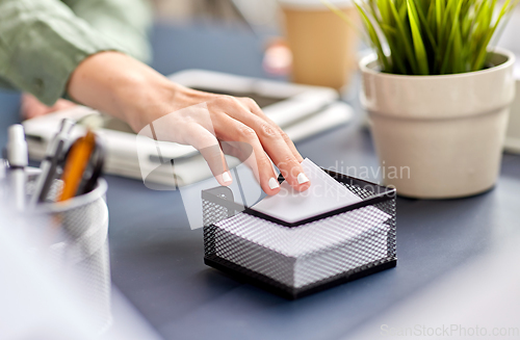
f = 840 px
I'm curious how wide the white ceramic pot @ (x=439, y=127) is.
around 10.9 centimetres
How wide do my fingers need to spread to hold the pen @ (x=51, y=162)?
around 0.9 centimetres
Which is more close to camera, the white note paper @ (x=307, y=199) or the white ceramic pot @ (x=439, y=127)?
the white note paper
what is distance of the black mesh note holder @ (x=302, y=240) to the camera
around 54.3 centimetres
